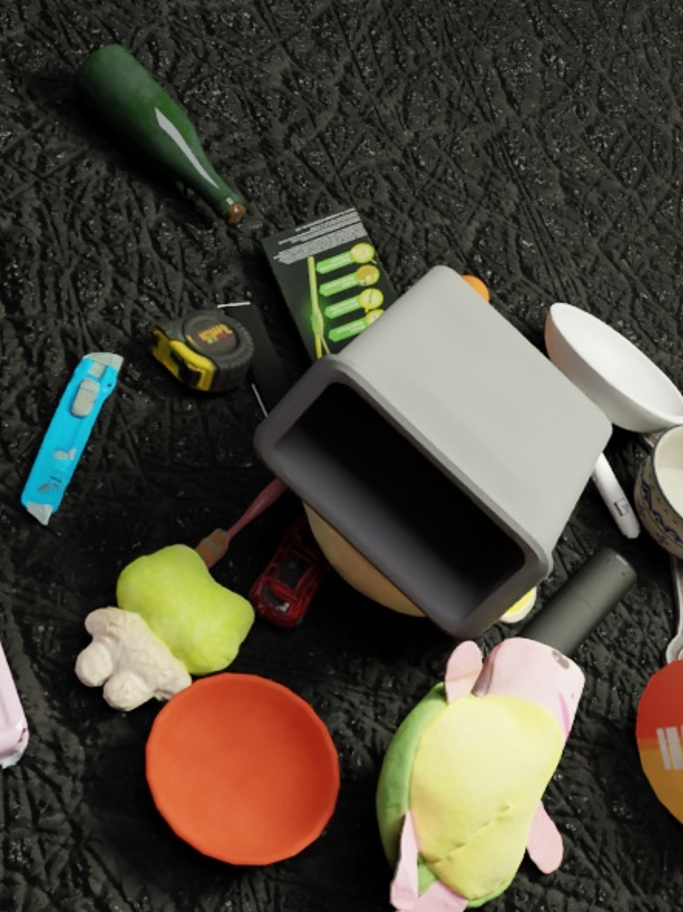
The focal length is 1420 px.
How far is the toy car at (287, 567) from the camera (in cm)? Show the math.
Edges: (310, 533), (258, 615)
Actual size ≈ 6.7 cm
Apparent size = sqrt((310 - 258)^2 + (615 - 533)^2) = 97 px
Distance = focal length * actual size / apparent size = 1420 * 6.7 / 97 = 98.1 cm
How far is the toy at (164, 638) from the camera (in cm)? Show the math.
Edges: (80, 682), (204, 559)
Actual size ≈ 11.1 cm
Apparent size = sqrt((204 - 80)^2 + (682 - 559)^2) = 175 px
Distance = focal length * actual size / apparent size = 1420 * 11.1 / 175 = 90.1 cm
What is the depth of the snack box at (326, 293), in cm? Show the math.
Edges: (286, 229), (339, 350)
Actual size ≈ 10.4 cm
Apparent size = sqrt((339 - 286)^2 + (350 - 229)^2) = 132 px
Distance = focal length * actual size / apparent size = 1420 * 10.4 / 132 = 111.9 cm
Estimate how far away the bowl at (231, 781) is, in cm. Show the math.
Edges: (144, 771), (340, 771)
Actual size ≈ 12.0 cm
Apparent size = 340 - 144 = 196 px
Distance = focal length * actual size / apparent size = 1420 * 12.0 / 196 = 86.9 cm
